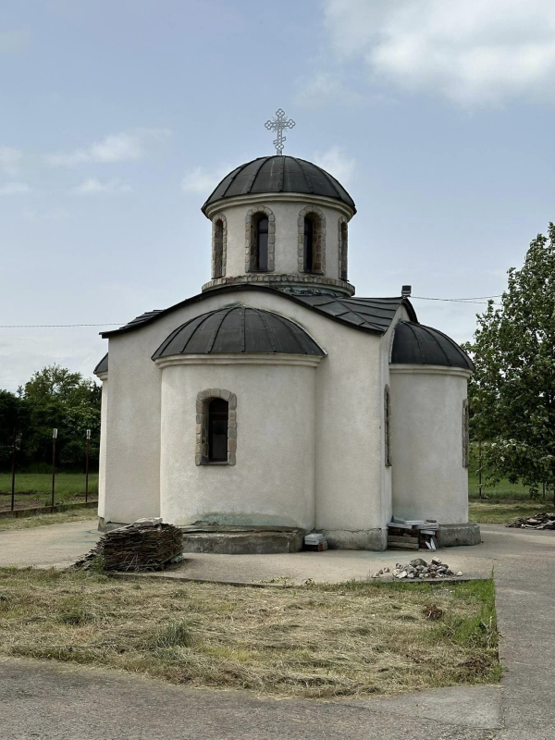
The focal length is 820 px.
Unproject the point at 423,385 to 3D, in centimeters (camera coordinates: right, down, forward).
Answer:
(301, 32, 1705)

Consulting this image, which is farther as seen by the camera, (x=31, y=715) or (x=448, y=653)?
(x=448, y=653)

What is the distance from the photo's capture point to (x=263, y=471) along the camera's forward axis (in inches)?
595

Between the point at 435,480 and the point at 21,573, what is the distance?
8.68 metres

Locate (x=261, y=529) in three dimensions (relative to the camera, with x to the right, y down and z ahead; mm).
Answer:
(-291, 2873, 14836)

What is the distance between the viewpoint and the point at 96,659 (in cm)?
708

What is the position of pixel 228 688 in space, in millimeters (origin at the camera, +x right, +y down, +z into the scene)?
(-381, 2453, 6344)

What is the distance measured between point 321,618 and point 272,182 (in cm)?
1178

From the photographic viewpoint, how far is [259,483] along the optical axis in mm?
15062

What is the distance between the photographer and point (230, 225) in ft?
61.4

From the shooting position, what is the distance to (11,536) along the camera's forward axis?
16984 millimetres

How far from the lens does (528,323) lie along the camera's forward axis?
25.1m

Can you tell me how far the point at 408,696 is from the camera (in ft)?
20.2

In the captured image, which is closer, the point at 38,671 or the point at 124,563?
the point at 38,671

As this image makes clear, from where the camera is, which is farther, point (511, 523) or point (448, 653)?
point (511, 523)

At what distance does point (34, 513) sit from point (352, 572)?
41.1 feet

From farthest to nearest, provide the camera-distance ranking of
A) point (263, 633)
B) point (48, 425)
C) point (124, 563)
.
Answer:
point (48, 425) → point (124, 563) → point (263, 633)

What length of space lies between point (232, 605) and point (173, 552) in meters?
3.27

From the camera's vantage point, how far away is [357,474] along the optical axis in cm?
1547

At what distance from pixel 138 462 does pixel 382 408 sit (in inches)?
208

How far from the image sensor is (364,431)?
50.7ft

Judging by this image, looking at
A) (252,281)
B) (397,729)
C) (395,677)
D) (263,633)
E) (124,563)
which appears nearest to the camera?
(397,729)

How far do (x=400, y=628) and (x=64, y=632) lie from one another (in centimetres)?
332
